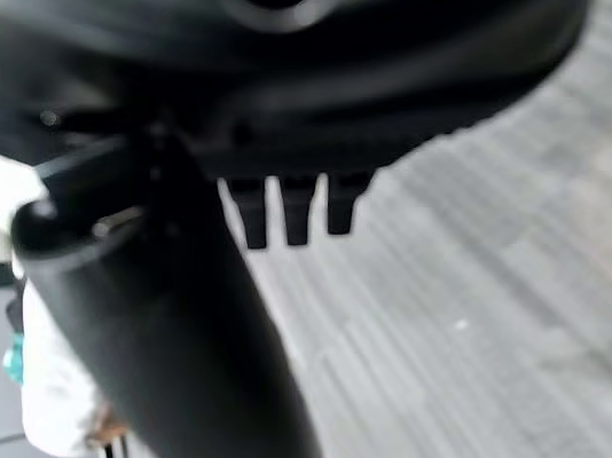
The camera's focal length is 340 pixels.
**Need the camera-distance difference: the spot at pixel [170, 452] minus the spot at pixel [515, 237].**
around -605 mm

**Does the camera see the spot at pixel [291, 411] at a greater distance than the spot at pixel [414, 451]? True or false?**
false

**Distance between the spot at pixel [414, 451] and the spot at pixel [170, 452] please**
around 837 mm

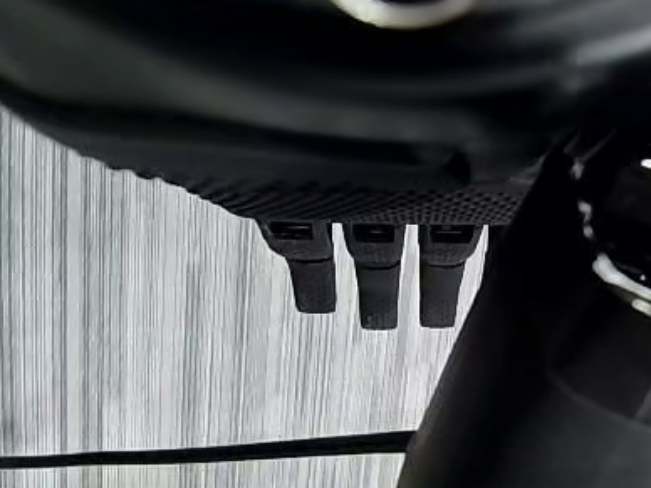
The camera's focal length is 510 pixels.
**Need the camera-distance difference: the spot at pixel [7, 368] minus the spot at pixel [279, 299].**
around -175 mm

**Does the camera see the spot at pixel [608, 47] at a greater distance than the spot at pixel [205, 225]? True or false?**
false

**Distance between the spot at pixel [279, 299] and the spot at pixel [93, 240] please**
around 282 mm

